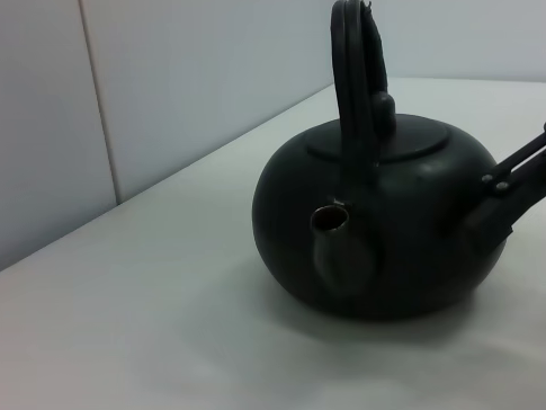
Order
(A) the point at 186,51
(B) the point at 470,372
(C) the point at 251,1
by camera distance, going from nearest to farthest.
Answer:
(B) the point at 470,372 → (A) the point at 186,51 → (C) the point at 251,1

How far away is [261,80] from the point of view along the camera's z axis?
0.687 metres

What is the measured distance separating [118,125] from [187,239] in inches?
4.73

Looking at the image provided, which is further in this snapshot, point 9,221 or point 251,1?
point 251,1

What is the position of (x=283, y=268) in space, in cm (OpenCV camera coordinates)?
(0.5, 3.3, 35.4)

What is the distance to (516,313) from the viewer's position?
35.5 cm

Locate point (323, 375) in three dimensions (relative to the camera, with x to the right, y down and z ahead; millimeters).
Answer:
(24, 80, 321)

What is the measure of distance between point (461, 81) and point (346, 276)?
20.22 inches

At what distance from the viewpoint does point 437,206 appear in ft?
1.055

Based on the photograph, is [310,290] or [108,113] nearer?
[310,290]

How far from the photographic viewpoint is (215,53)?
0.614m

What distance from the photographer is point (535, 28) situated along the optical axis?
28.45 inches

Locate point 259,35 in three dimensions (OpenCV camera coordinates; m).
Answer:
(-0.013, -0.164, 0.669)

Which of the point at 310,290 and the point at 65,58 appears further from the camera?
the point at 65,58

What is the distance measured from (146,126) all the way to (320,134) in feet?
0.770

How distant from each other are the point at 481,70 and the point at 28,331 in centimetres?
57.5

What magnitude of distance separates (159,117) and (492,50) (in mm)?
388

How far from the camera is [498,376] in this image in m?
0.310

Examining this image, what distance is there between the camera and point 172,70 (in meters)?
0.569

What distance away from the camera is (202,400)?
312mm

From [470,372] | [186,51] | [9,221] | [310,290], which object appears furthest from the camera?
[186,51]

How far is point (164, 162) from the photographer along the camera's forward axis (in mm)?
581

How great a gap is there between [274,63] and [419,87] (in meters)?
0.175
